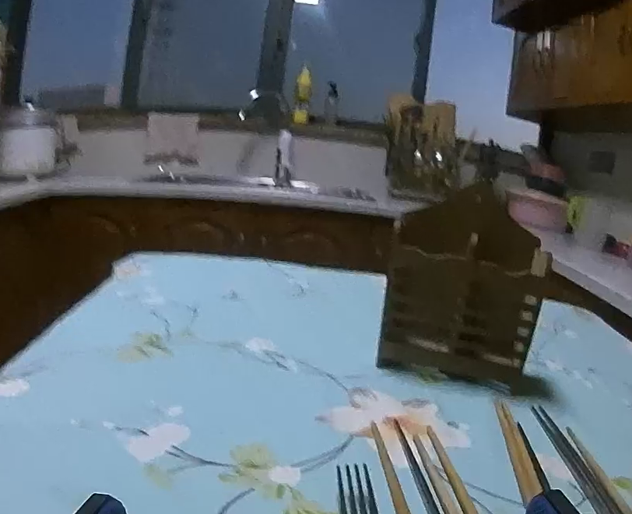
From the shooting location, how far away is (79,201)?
1431 millimetres

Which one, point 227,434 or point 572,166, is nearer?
point 227,434

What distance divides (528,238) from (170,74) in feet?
6.56

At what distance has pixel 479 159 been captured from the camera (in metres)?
1.83

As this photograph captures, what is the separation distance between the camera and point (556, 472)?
29.1cm

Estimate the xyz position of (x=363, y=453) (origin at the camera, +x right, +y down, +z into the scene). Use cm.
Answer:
(3.2, 12.9, 29.9)

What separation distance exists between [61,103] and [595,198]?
2.38 m

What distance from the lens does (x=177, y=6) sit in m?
1.99

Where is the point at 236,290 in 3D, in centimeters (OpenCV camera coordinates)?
(-10.4, 4.2, 62.3)

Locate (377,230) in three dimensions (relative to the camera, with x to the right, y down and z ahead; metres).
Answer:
(0.189, -0.085, 1.478)

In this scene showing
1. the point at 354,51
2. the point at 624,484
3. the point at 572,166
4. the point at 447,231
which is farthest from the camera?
the point at 354,51

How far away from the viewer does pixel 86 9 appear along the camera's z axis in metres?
1.96

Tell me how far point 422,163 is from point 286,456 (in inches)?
63.96

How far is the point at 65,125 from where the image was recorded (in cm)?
186.5

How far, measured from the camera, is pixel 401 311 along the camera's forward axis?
16.94 inches

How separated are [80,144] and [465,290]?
1.99m

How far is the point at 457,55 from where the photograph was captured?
203.7cm

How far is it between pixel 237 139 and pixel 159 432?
1.78 meters

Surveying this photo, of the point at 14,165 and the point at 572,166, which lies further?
the point at 572,166

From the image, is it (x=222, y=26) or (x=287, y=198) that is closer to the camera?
(x=287, y=198)

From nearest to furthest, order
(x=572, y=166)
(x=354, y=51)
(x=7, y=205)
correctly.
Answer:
(x=7, y=205), (x=572, y=166), (x=354, y=51)

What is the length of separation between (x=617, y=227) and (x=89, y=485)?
177.9cm

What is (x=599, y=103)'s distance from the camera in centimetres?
125.7
